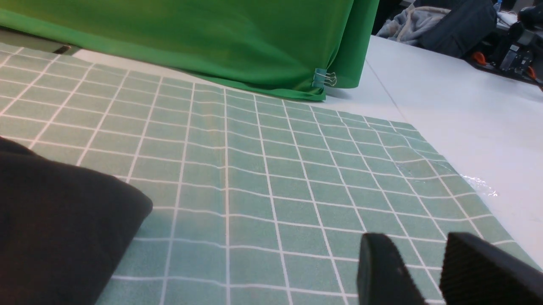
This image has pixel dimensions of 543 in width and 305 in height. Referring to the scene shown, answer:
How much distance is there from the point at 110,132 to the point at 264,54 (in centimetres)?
32.9

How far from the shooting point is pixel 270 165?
0.434 m

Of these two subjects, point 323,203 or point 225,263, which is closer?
point 225,263

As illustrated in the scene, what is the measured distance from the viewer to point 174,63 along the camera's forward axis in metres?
0.640

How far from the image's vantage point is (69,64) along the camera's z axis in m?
0.523

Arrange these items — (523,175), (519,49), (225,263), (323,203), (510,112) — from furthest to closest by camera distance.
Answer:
(519,49) → (510,112) → (523,175) → (323,203) → (225,263)

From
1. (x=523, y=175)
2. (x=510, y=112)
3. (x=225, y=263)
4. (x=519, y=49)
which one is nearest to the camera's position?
(x=225, y=263)

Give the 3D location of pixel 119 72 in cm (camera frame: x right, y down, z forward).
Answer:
(-22.2, -12.2, 53.8)

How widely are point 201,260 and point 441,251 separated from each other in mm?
241

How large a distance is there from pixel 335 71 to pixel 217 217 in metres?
0.455

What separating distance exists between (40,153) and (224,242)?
18.8 centimetres

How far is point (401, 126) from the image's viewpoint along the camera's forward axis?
666 mm

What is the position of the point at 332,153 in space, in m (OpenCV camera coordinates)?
(0.070, -0.008, 0.506)

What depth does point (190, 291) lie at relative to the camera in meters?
0.269

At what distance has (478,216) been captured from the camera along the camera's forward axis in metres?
0.462

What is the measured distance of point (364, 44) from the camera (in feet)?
2.231

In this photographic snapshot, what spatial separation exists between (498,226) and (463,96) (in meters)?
0.607

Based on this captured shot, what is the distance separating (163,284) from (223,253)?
54 mm

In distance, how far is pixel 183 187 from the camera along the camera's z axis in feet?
1.185

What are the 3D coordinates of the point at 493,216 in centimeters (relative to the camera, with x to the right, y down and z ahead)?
(25.9, 6.9, 46.8)

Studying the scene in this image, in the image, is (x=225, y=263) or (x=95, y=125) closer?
(x=225, y=263)

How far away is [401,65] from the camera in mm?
1100

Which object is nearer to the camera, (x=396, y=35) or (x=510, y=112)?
(x=510, y=112)
